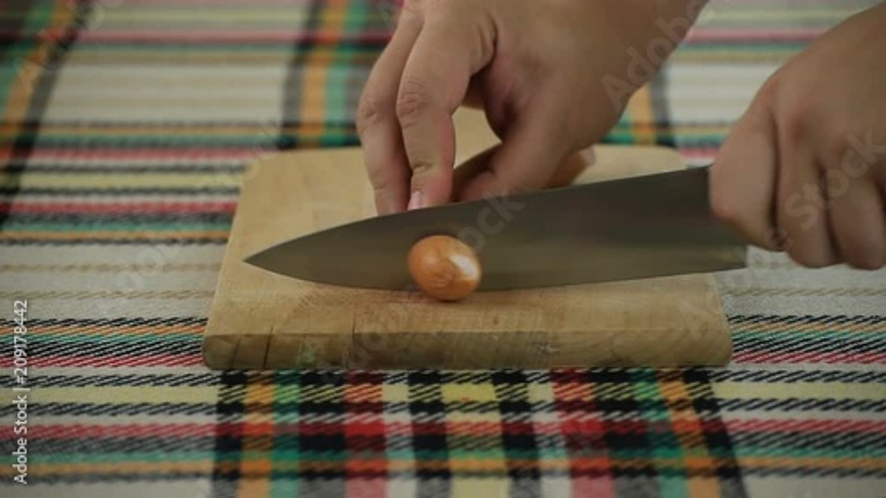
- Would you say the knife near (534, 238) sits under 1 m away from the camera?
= Yes
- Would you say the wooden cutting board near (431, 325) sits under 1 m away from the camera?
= Yes
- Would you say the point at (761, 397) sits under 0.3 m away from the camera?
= No
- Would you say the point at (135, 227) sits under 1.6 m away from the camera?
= Yes
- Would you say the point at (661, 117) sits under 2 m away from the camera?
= Yes
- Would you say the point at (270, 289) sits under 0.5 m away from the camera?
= No
